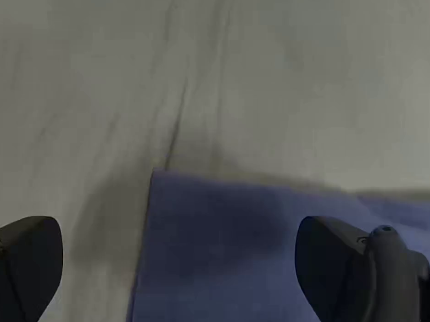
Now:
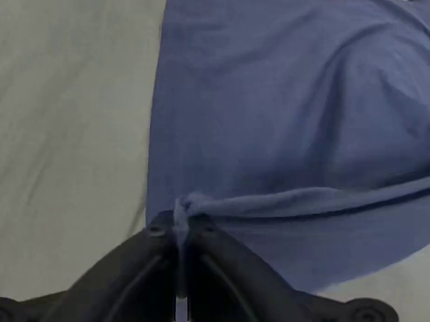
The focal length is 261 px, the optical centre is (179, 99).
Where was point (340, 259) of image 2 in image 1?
out of view
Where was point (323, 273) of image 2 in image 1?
out of view
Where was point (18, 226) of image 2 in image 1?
out of view
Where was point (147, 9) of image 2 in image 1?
out of view
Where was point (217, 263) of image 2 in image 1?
on the gripper
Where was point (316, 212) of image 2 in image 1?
out of view
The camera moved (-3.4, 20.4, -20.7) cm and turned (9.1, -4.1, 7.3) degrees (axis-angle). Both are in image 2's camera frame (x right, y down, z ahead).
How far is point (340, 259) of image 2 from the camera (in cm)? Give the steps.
Match in image 1: out of view, so can't triangulate
Depth ≈ 14.4 cm
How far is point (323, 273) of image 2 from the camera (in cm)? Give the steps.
Match in image 1: out of view, so can't triangulate
Depth ≈ 14.1 cm
